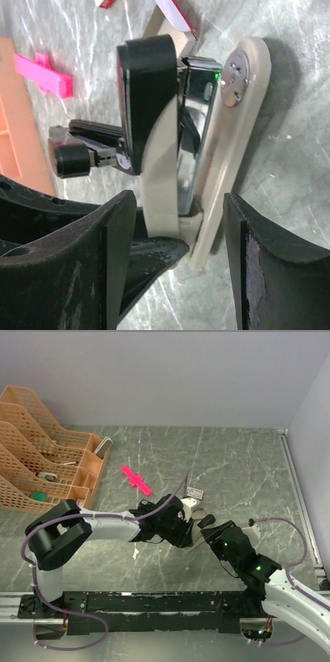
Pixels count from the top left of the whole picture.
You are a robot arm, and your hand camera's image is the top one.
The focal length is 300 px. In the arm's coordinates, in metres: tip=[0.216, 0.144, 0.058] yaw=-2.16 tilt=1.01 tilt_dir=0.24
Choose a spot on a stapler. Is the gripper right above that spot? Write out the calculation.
Stapler: pixel (169, 138)
Spot straight below the gripper: (232, 184)
Error right in the picture ≈ -0.008 m
Error up in the picture ≈ 0.030 m
Picture right, in the arm's axes = (cos(yaw), sin(yaw)) = (cos(-2.16), sin(-2.16)) = (-0.556, -0.831)
Picture up, in the arm's axes = (-sin(yaw), cos(yaw)) = (0.831, -0.556)
Move = error right × picture right + error up × picture up = -0.008 × (-0.556, -0.831) + 0.030 × (0.831, -0.556) = (0.029, -0.010) m
Target = tip + move = (0.216, 0.144) + (0.029, -0.010) = (0.245, 0.134) m
Length of the move = √(0.029² + (-0.010)²) = 0.031 m
Lined up (within 0.02 m)? 0.031 ≥ 0.02, so no
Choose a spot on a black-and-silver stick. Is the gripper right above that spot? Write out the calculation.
Black-and-silver stick: pixel (83, 148)
Spot straight below the gripper: (232, 184)
Error right in the picture ≈ -0.115 m
Error up in the picture ≈ 0.008 m
Picture right, in the arm's axes = (cos(yaw), sin(yaw)) = (cos(-2.16), sin(-2.16)) = (-0.556, -0.831)
Picture up, in the arm's axes = (-sin(yaw), cos(yaw)) = (0.831, -0.556)
Move = error right × picture right + error up × picture up = -0.115 × (-0.556, -0.831) + 0.008 × (0.831, -0.556) = (0.071, 0.091) m
Target = tip + move = (0.216, 0.144) + (0.071, 0.091) = (0.287, 0.235) m
Length of the move = √(0.071² + 0.091²) = 0.115 m
Lined up (within 0.02 m)? 0.115 ≥ 0.02, so no
